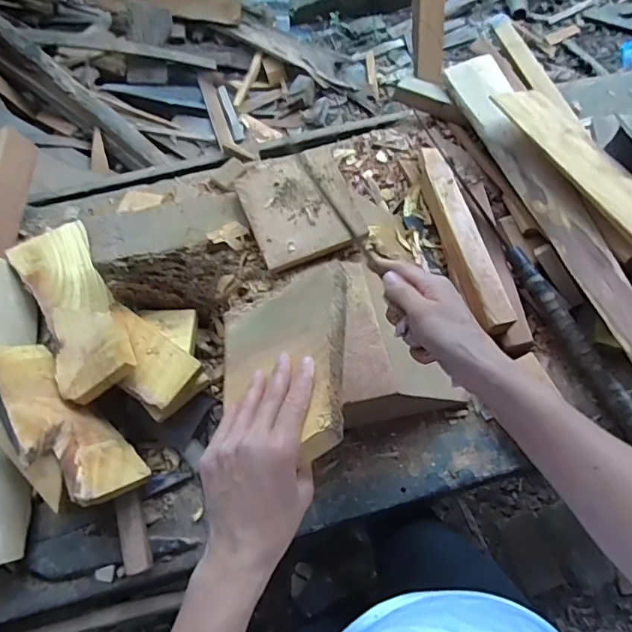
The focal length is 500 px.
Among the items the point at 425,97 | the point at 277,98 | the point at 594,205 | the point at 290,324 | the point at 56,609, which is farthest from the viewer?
the point at 277,98

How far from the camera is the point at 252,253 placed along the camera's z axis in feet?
2.156

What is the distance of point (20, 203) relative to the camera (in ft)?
2.686

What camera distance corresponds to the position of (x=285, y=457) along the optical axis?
1.128 ft

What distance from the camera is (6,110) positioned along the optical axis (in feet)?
4.837

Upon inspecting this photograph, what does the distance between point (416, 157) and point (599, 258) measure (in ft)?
1.178

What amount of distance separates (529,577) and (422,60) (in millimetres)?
1417

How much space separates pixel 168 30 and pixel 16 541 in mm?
1658

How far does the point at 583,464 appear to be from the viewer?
35.0cm

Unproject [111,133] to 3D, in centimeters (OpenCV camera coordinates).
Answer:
(-60.3, -53.8, 146.1)

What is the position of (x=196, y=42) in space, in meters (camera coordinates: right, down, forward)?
(-0.419, -0.956, 1.743)

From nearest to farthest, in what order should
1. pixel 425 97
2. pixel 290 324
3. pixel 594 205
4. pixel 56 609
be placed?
pixel 290 324
pixel 56 609
pixel 594 205
pixel 425 97

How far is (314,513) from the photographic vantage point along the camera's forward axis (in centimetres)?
66.8

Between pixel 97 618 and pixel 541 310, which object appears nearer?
pixel 97 618

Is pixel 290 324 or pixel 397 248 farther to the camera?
pixel 397 248

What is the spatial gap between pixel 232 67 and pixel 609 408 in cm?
160.1

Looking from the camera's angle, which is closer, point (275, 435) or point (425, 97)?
point (275, 435)

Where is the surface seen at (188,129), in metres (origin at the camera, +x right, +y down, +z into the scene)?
(-0.414, -0.603, 1.607)

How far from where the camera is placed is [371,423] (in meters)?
0.723

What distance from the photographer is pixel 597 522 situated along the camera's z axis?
348 mm

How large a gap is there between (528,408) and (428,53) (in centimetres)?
135.1

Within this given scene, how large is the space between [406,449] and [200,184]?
1.870ft

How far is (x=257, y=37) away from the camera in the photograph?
174.4 centimetres
